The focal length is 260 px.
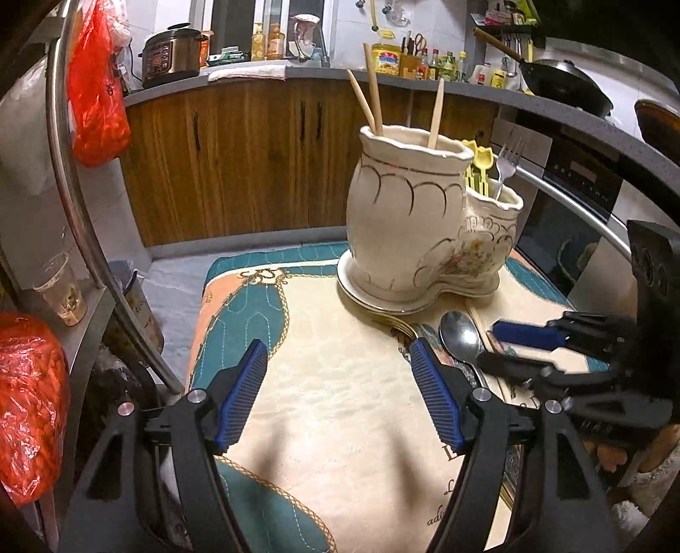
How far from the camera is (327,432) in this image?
0.500 ft

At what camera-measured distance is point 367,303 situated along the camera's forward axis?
21.9 cm

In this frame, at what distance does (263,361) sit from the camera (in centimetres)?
11.1

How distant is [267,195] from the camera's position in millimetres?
1008

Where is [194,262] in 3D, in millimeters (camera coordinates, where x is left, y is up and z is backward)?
(659, 80, -1078)

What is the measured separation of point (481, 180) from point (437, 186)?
0.401 ft

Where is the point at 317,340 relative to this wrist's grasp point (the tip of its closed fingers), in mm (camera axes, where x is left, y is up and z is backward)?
(16, -15, -80)

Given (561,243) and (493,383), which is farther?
(561,243)

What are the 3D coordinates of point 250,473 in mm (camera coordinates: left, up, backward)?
(54, -119, -123)

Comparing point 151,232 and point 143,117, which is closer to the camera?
point 143,117

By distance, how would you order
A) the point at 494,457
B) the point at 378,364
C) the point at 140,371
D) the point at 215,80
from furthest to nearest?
the point at 215,80, the point at 140,371, the point at 378,364, the point at 494,457

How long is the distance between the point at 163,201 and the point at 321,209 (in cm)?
69.5

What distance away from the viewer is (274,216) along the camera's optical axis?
108.4cm

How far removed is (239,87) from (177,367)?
96.7cm

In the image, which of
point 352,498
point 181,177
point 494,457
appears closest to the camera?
point 494,457

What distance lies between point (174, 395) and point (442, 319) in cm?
62.6

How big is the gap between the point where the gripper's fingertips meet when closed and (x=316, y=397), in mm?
66

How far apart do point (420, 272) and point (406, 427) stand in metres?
0.115

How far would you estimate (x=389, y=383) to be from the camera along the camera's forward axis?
0.185 metres

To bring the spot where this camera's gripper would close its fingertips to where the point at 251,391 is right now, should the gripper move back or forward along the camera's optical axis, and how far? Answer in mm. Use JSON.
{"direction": "back", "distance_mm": 37}

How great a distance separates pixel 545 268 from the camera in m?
0.467

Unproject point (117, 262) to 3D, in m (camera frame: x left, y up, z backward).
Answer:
(0.683, 0.054, -0.600)

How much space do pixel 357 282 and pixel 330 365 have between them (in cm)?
7.8

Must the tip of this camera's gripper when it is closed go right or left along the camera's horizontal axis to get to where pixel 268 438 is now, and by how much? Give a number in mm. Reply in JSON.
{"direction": "left", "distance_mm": 45}

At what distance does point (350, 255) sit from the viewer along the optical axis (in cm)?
26.2

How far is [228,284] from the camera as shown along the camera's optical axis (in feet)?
0.823
